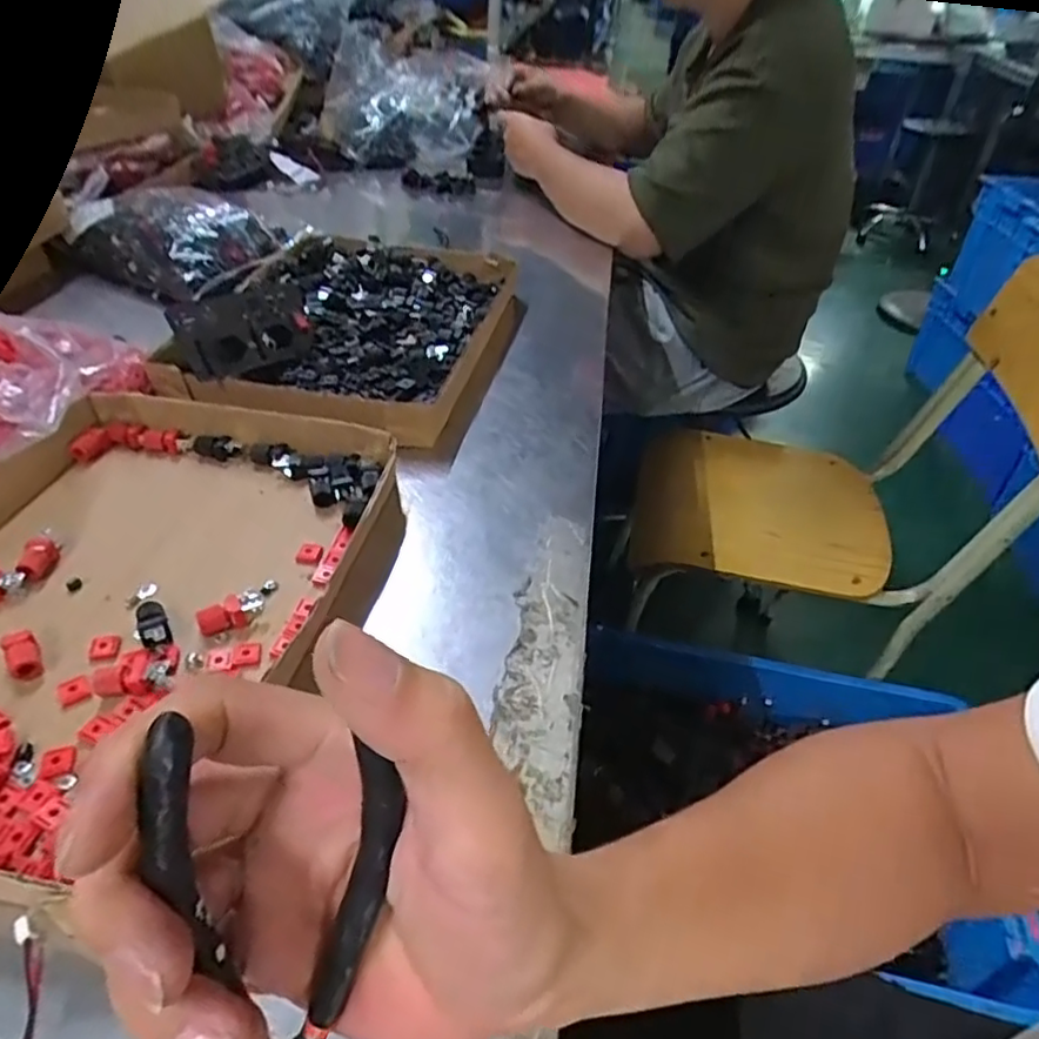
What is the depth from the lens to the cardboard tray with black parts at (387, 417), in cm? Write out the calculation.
Edges: (155, 354), (466, 432)
Physical size across the line of sight ≈ 28.2 cm
Size in pixels = √((466 − 155)² + (432 − 354)²) = 321 px
Focal length ≈ 720 px
Distance from the camera = focal length × physical size / size in pixels = 720 × 28.2 / 321 = 63.3 cm
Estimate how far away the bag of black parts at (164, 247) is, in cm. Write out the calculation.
Edges: (69, 256), (285, 237)
Physical size across the line of sight ≈ 22.2 cm
Size in pixels = √((285 − 69)² + (256 − 237)²) = 217 px
Distance from the camera = focal length × physical size / size in pixels = 720 × 22.2 / 217 = 73.7 cm
